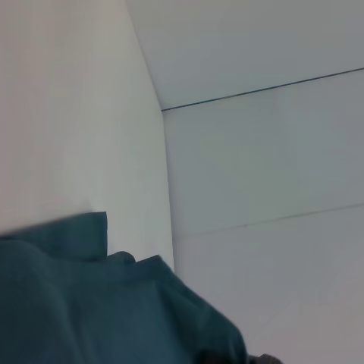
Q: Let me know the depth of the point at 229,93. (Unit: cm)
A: 117.8 centimeters
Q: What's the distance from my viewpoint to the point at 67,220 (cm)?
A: 41.7 centimeters
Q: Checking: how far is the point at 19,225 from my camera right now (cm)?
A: 32.9 centimeters
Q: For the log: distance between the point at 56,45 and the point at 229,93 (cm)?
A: 74.3 centimeters
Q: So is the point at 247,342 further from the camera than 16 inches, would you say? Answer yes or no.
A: yes
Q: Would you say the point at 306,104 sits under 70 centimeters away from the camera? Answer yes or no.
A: no
